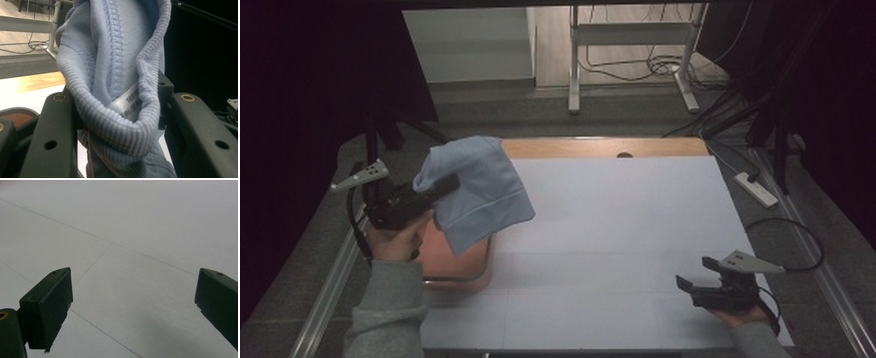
the small sewn-in label @ 128,106 distance to camera (meters) = 0.078
viewer distance to the spot at 59,82 (meters) = 0.555
the spot at 130,67 depth (from camera) (meters) = 0.085
the spot at 57,9 to the spot at 225,16 depth separation (meters) = 0.784
sensor-to-spot at 236,32 distance (meters) = 1.046
straight-line distance the spot at 236,32 to the spot at 57,9 (meters) = 1.752
